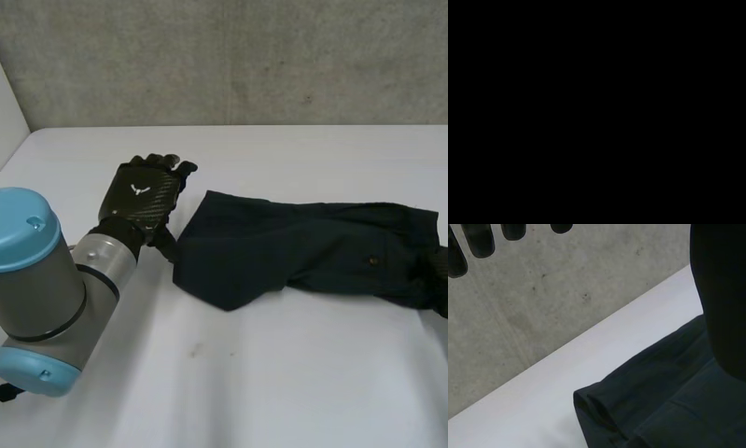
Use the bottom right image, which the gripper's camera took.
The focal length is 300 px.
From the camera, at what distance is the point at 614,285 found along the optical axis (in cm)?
78.2

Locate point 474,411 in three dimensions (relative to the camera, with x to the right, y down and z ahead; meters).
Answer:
(-0.240, 0.148, 0.555)

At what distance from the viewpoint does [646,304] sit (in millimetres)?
717

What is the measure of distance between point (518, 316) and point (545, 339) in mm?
83

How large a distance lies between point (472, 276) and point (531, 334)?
7.07 inches

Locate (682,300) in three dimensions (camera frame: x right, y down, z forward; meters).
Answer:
(0.169, -0.069, 0.605)

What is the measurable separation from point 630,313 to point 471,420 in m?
0.41

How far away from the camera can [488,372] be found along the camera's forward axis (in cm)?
62.5

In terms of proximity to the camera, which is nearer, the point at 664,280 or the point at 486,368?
the point at 486,368

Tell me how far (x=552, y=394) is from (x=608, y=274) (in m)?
0.41

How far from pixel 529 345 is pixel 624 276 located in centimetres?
31.5

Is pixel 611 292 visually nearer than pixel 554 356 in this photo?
No

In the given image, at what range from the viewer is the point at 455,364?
590 millimetres

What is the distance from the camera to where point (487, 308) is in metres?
0.62

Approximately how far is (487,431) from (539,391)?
10.7 cm

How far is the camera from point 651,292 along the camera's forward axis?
80.1cm

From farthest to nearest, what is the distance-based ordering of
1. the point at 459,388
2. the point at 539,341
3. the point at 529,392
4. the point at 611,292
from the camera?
the point at 611,292 → the point at 539,341 → the point at 459,388 → the point at 529,392

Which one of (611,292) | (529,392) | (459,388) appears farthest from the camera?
(611,292)

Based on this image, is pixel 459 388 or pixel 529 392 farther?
pixel 459 388

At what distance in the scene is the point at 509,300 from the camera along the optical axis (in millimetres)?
644

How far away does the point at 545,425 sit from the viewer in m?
0.39

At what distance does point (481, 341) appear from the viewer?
0.62m

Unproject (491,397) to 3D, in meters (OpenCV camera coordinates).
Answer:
(-0.220, 0.127, 0.593)
